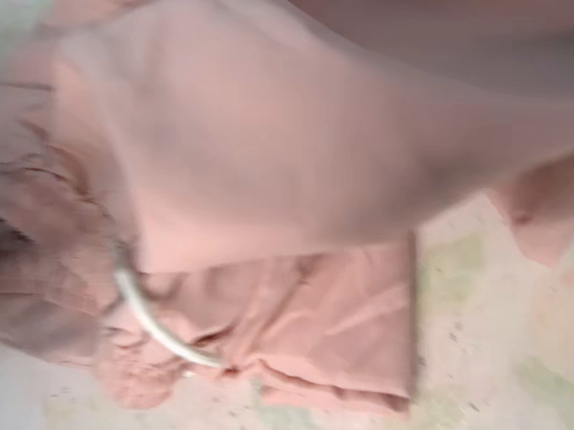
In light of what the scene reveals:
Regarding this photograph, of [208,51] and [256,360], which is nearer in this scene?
[208,51]

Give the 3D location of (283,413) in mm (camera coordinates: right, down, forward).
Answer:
(0, 106, 255)

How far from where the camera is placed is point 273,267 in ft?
0.722

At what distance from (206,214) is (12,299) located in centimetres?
23.1

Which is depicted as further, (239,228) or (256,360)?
(256,360)

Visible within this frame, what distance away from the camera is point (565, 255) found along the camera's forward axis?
0.185 metres

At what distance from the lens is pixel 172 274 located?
0.210 metres

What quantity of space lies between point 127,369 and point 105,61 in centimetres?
13.9

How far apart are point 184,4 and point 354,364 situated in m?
0.165

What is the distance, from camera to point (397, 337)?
206 mm

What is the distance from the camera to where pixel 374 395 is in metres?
0.208

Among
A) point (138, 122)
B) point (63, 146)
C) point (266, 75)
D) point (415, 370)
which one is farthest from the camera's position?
point (63, 146)

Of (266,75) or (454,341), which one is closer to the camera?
(266,75)

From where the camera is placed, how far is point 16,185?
0.306 meters

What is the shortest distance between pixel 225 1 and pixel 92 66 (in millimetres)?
77

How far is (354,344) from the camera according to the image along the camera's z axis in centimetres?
20.9

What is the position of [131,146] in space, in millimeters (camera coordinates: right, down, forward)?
(-59, -25, 192)

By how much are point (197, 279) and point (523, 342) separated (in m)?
0.155

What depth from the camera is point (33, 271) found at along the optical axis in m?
0.317

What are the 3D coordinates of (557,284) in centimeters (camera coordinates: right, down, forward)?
(12.6, 3.1, 18.6)

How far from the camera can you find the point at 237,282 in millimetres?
218

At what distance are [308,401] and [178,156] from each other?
136 millimetres

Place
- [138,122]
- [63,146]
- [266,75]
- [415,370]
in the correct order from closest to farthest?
1. [266,75]
2. [138,122]
3. [415,370]
4. [63,146]
